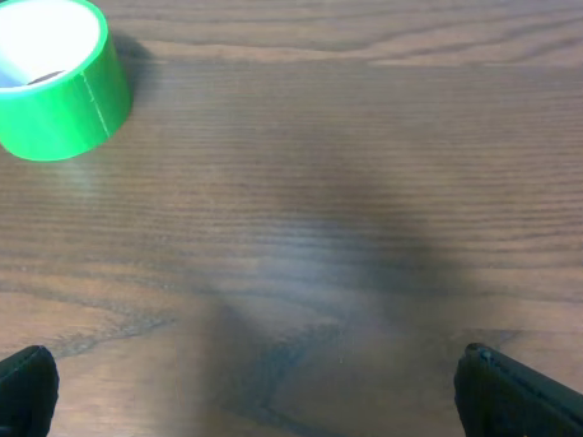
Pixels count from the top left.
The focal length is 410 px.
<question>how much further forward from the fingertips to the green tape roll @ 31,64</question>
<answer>213 millimeters.</answer>
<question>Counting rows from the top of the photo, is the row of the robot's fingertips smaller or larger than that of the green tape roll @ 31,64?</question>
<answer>Larger.</answer>
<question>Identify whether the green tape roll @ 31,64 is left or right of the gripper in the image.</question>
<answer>Left.</answer>
